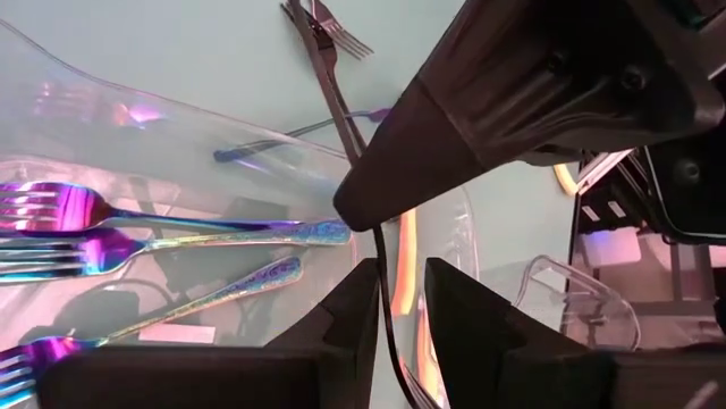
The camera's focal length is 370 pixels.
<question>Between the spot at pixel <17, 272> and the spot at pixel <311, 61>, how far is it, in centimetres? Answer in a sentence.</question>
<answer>The distance separating the spot at pixel <311, 61> and the spot at pixel <17, 272> is roughly 23.7 cm.</answer>
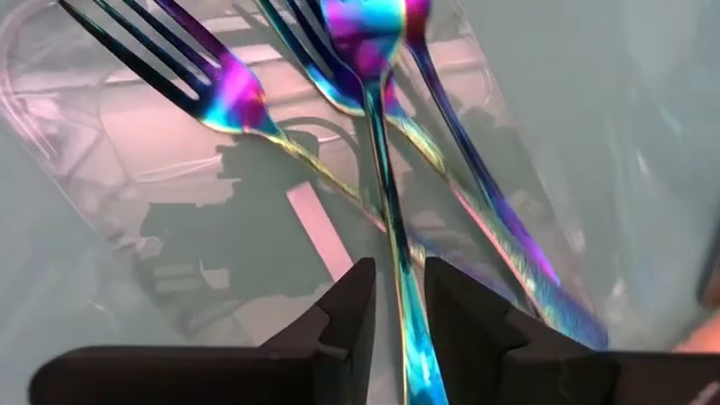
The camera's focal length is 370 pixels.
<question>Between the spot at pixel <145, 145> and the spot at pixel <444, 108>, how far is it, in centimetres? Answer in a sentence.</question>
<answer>The distance separating the spot at pixel <444, 108> and the spot at pixel <145, 145> is roughly 10.5 cm.</answer>
